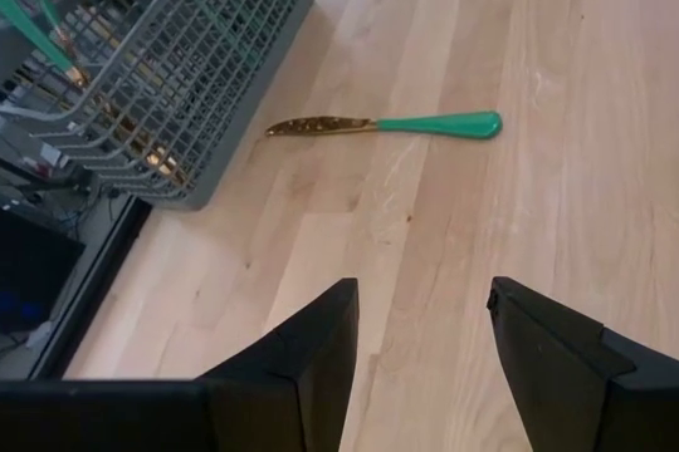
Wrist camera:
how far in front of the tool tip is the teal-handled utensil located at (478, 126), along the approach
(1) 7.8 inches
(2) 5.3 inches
1
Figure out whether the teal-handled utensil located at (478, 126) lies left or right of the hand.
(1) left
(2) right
2
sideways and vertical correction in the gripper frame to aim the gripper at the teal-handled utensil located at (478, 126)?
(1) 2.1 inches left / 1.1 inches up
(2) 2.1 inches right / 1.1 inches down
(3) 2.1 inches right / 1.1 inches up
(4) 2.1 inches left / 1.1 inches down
3
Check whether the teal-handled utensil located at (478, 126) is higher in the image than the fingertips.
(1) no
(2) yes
2
